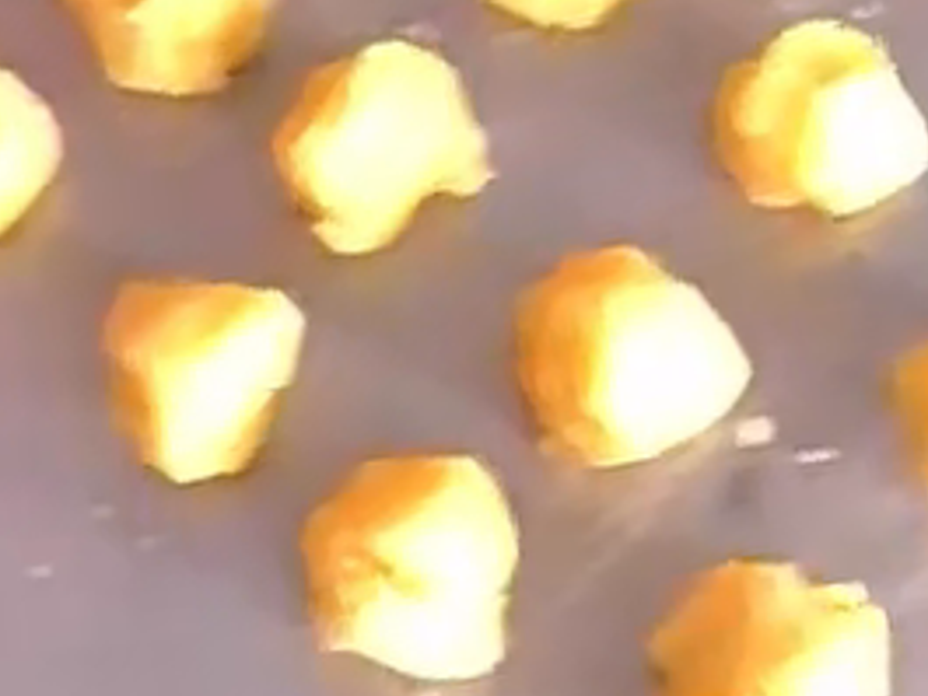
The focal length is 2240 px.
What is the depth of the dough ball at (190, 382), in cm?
37.1
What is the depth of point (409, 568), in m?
0.35
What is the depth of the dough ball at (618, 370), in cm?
37.1
